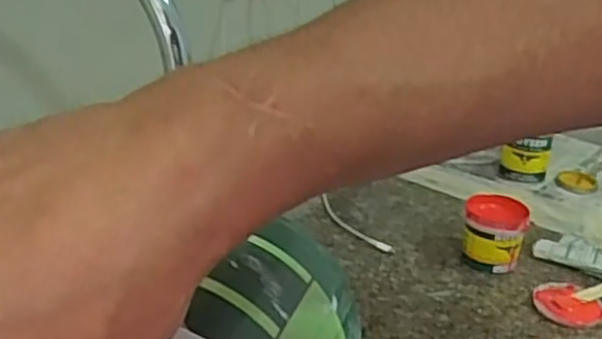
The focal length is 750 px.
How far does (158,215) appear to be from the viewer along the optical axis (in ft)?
0.668

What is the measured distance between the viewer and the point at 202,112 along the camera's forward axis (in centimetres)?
21.1

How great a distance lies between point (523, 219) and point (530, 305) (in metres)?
0.100

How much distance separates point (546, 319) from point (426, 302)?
134 mm

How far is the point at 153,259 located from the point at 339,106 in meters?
0.065

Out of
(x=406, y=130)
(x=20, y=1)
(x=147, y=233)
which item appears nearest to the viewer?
(x=147, y=233)

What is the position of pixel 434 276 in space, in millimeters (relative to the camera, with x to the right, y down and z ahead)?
(158, 127, 873)

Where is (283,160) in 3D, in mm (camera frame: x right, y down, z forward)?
(-4, -2, 207)

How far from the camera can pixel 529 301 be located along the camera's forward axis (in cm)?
83.2

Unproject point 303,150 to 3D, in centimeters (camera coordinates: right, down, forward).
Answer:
(0.1, -0.5, 20.9)

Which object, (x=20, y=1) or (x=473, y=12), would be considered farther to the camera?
(x=20, y=1)

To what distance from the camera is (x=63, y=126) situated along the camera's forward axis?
0.749 feet

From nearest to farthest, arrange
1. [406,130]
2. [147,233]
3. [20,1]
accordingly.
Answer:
[147,233] < [406,130] < [20,1]

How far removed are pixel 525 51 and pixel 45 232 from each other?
148mm

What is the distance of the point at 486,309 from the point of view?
2.648 feet

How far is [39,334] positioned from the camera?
0.691 ft

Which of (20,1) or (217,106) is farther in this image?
(20,1)

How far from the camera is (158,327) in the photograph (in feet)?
0.729

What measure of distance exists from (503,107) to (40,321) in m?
0.150

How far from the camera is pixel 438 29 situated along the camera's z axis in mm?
227

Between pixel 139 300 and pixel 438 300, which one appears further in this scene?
pixel 438 300

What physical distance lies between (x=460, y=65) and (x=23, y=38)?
2.284ft

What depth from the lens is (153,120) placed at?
212mm
